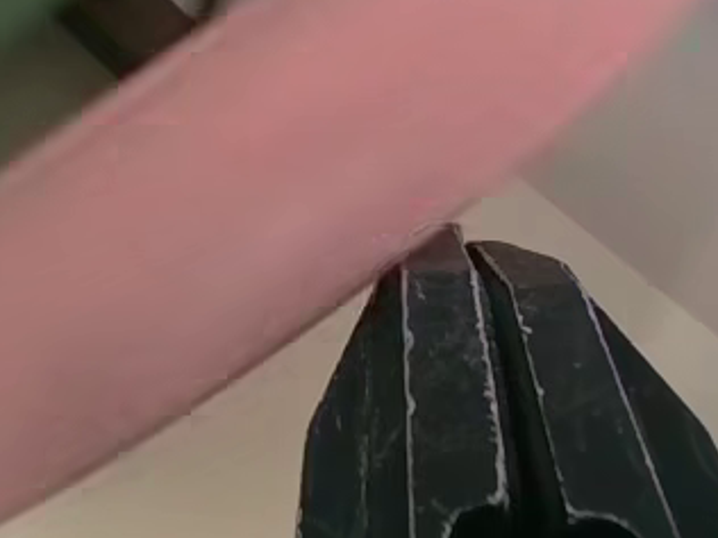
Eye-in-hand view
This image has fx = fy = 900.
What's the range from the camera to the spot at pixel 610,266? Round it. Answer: It's 30cm away.
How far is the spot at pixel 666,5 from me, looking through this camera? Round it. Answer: 9cm, roughly.
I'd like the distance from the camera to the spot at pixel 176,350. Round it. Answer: Close to 9cm.
